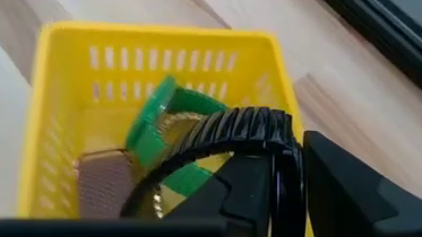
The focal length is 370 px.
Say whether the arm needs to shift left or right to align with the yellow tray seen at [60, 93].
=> The yellow tray seen at [60, 93]? left.
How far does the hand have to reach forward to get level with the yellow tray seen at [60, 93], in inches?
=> Approx. 2.3 inches.
